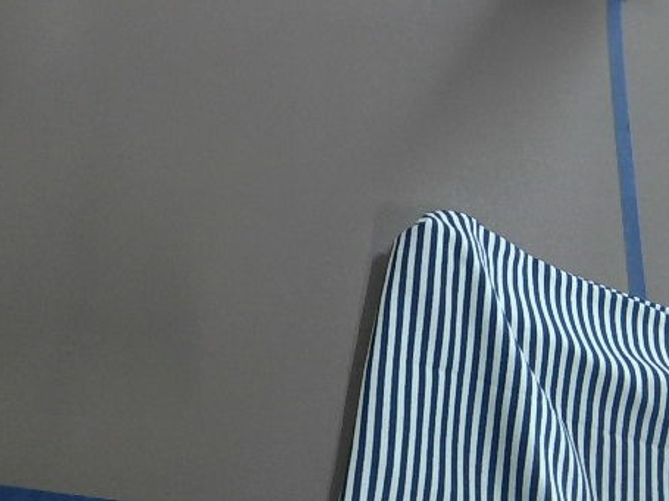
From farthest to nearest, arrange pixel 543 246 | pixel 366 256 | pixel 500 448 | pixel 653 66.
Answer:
pixel 653 66
pixel 543 246
pixel 366 256
pixel 500 448

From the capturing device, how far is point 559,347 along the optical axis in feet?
1.111

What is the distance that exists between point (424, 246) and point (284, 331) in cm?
8.1

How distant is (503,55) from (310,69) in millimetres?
118

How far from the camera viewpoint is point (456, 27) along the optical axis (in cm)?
40.3

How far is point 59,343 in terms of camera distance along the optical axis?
0.281 meters

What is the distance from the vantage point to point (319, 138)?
35.1 cm

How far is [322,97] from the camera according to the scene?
361 millimetres

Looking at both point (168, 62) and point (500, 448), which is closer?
point (500, 448)

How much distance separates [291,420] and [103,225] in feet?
0.399

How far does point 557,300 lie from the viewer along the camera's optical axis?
0.352 metres

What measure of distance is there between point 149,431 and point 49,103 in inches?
6.39

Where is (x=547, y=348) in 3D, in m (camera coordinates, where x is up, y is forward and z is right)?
(-0.047, 0.337, 0.102)

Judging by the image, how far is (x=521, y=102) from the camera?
39.4 centimetres

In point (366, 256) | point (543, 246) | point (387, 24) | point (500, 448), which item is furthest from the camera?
point (387, 24)

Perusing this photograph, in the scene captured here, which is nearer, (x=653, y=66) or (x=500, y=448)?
(x=500, y=448)

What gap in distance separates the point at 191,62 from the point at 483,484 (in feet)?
0.809

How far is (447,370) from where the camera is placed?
0.320 m

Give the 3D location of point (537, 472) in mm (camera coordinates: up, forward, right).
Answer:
(-98, 310, 89)

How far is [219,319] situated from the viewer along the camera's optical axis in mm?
303

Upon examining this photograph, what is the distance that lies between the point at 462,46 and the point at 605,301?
6.39 inches

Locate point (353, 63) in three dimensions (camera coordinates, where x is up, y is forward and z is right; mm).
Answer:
(102, 374, 10)

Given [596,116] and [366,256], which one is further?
[596,116]
